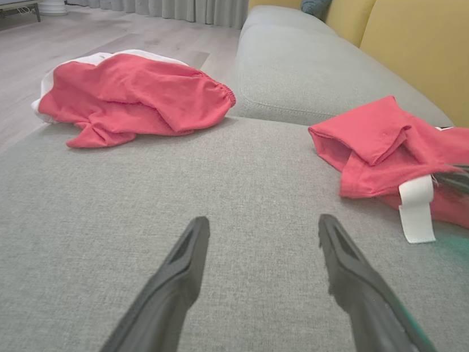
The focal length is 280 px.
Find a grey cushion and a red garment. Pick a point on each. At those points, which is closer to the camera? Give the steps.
Grey cushion: at (31, 256), depth ≈ 18.4 cm
Red garment: at (132, 96), depth ≈ 30.5 cm
Comparison: 18.4 < 30.5
Closer to the camera: grey cushion
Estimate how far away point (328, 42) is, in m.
1.148
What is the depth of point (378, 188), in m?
0.253
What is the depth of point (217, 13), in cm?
321.0
